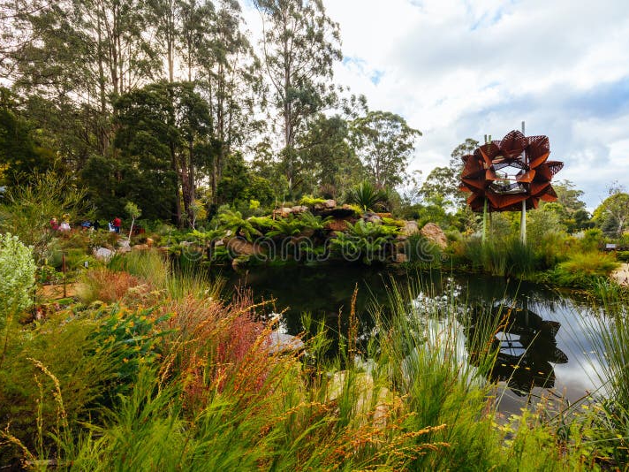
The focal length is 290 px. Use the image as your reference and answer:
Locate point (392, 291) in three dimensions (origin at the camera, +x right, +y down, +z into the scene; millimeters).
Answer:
(1301, 918, 4847)

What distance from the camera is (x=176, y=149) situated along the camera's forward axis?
14.1 metres

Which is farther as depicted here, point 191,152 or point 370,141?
point 370,141

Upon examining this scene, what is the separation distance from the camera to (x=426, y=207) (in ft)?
49.5

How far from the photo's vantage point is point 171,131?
12903mm

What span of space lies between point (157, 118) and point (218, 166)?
12.5 feet

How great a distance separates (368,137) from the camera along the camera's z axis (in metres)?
22.5

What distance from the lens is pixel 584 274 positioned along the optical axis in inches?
199

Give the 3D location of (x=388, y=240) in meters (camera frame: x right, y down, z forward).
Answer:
(2.13, 0.14, 8.41)

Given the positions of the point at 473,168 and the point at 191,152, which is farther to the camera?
the point at 191,152

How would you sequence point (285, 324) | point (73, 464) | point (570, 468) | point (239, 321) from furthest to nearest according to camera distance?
point (285, 324), point (239, 321), point (570, 468), point (73, 464)

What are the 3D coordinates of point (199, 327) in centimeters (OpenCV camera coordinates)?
(-53, 42, 134)

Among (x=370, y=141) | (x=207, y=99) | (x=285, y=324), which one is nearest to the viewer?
(x=285, y=324)

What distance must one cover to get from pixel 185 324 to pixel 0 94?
546 inches

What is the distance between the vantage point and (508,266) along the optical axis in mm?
6326

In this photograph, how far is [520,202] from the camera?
294 inches

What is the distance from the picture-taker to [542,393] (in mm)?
1789

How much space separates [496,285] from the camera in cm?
529

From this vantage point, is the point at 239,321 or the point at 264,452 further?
the point at 239,321

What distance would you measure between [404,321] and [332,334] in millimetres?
1557

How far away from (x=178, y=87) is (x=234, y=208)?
6409mm

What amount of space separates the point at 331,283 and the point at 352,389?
15.5 feet

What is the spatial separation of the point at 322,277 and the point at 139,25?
16.6 metres
